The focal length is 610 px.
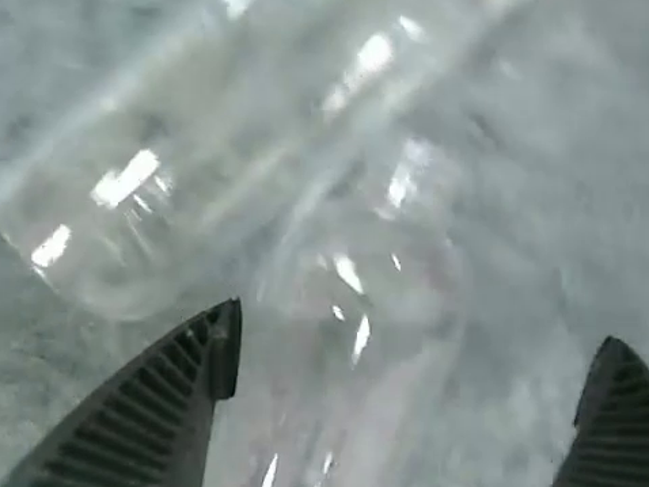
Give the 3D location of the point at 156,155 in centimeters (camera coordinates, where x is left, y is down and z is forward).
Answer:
(3.9, -2.1, 14.2)

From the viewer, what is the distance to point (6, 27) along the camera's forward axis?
136 mm

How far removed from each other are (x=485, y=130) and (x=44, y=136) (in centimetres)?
10.2

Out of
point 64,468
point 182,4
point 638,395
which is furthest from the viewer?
point 182,4

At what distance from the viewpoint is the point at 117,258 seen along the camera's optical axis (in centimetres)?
14.8

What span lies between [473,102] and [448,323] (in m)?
0.052

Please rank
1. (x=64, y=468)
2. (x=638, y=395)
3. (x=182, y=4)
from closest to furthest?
1. (x=64, y=468)
2. (x=638, y=395)
3. (x=182, y=4)

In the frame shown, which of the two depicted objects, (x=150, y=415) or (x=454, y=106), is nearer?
(x=150, y=415)

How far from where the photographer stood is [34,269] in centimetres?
15.0

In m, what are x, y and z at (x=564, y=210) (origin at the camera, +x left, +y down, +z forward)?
(-0.055, -0.008, 0.144)

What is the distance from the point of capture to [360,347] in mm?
142

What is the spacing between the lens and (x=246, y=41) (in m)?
0.135

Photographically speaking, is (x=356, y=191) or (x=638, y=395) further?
(x=356, y=191)

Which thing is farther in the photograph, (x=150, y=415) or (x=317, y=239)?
(x=317, y=239)

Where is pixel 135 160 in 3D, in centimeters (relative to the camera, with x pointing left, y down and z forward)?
(4.5, -1.9, 14.2)

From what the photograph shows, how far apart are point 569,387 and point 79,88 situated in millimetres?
137

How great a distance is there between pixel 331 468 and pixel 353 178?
2.80 inches

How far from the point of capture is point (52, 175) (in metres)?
0.144

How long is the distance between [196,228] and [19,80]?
0.053 meters

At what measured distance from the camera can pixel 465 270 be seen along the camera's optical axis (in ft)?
0.485

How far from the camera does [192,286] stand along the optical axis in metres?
0.149

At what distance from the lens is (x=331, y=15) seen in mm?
133

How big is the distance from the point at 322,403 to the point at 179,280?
0.045m
